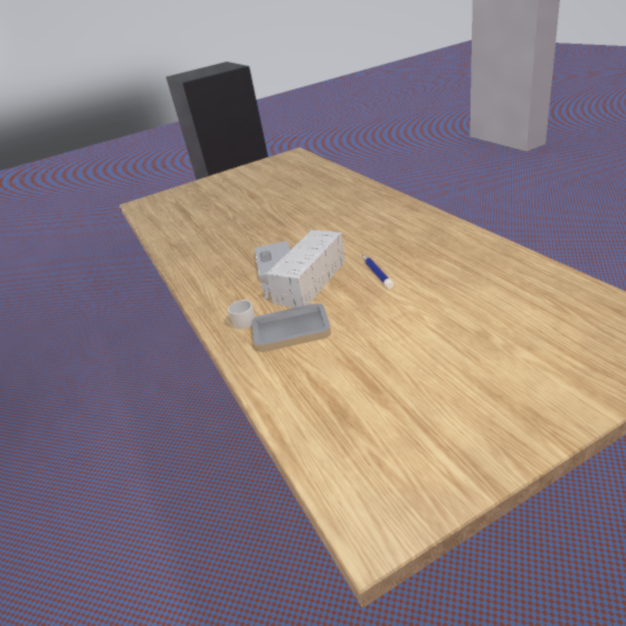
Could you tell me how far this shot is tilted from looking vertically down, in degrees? 56 degrees
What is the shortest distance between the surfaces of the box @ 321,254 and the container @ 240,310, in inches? 1.8 inches
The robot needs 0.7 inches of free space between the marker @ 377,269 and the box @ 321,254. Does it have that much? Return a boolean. true
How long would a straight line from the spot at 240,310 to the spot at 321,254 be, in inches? 6.6 inches
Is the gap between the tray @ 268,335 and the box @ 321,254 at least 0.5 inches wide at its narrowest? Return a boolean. false
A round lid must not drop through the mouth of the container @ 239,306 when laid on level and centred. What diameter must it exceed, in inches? 1.5 inches
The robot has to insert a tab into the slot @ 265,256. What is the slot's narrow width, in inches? 0.9 inches
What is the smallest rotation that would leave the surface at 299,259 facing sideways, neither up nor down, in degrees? 90 degrees
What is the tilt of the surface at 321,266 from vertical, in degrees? 0 degrees
